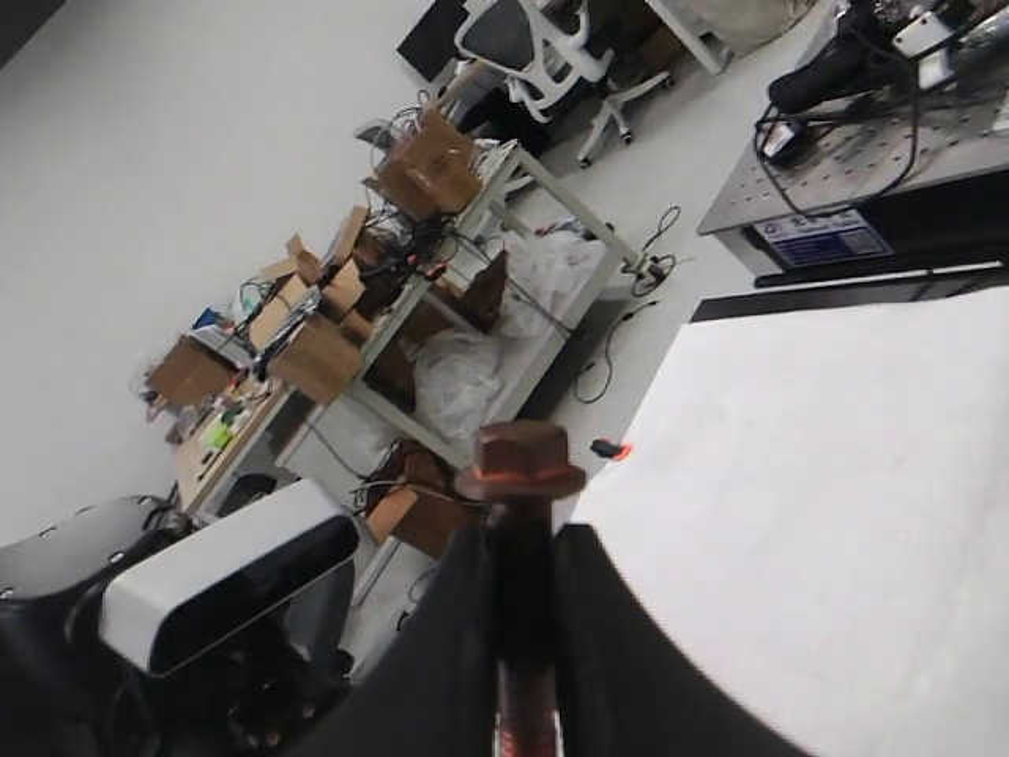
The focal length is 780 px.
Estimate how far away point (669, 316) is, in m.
2.415
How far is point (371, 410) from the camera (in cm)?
260.0
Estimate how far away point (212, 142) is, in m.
3.752
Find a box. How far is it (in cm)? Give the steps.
Pixel: (191, 374)
Opposite edges: (171, 400), (212, 352)
Span in the image = √((212 - 171)² + (400 - 352)²) = 63 px
Physical span ≈ 25.4 cm
Depth = focal length × physical span / span in the image = 780 × 25.4 / 63 = 314.5 cm
